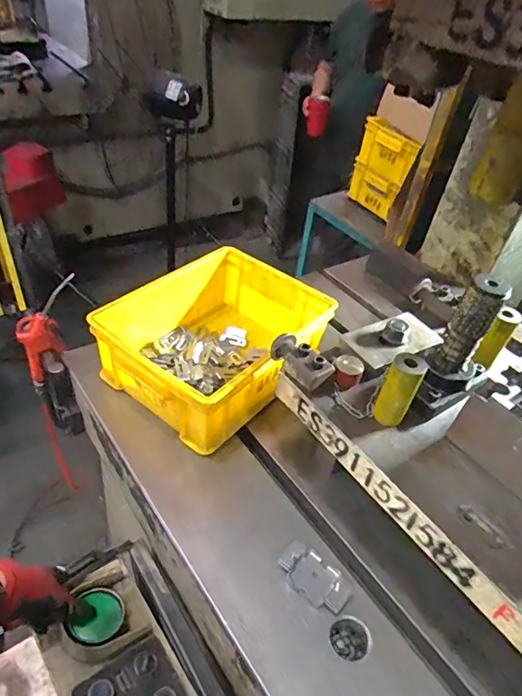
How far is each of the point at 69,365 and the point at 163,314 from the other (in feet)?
0.612

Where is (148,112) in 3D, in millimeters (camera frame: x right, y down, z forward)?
(-466, -970, 1997)

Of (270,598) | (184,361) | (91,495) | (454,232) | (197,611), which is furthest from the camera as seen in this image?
(91,495)

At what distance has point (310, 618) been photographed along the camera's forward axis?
532mm

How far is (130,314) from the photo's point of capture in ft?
2.560

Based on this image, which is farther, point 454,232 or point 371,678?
point 454,232

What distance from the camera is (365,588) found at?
56.9 cm

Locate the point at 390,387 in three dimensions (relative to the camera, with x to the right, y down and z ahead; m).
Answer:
(0.159, 0.050, 0.581)

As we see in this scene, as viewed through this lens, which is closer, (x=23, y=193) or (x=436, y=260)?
(x=436, y=260)

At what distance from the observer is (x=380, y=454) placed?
57.0cm

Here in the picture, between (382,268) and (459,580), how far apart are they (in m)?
0.790

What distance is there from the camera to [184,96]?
185.2 centimetres

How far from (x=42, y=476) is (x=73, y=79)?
6.018 feet

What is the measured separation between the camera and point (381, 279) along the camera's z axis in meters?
1.147

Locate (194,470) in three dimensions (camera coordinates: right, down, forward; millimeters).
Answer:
(-100, 183, 688)

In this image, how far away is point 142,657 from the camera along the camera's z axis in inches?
23.10

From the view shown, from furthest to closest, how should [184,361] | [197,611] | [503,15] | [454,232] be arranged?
[454,232], [184,361], [197,611], [503,15]

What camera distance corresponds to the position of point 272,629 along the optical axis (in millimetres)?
526

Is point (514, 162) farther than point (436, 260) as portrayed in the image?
No

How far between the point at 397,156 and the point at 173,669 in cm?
145.6

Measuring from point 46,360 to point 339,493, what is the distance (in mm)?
552

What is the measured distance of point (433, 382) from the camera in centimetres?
64.8

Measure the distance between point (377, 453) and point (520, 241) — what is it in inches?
27.09
